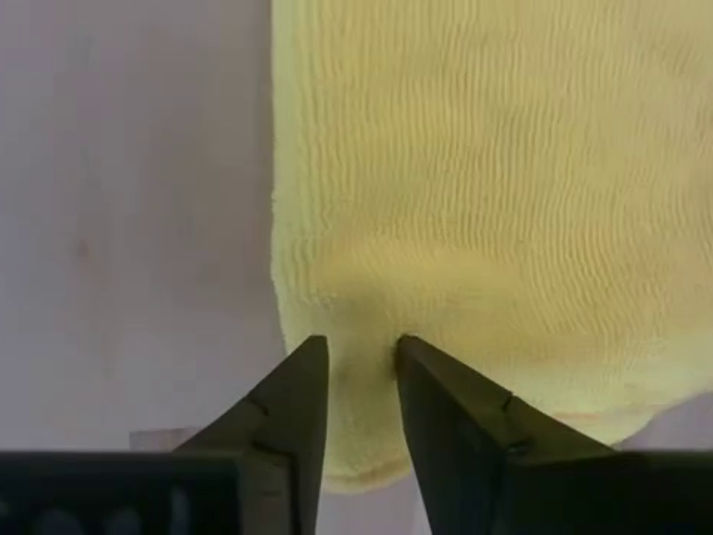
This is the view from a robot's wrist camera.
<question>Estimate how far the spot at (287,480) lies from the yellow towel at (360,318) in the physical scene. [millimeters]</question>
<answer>Straight line: 68 millimetres.</answer>
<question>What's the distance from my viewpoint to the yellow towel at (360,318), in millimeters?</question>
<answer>119 millimetres, roughly.</answer>
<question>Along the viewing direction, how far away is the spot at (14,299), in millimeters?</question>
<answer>Maybe 107 millimetres.</answer>
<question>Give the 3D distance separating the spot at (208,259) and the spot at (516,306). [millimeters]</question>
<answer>About 82 millimetres apart.</answer>
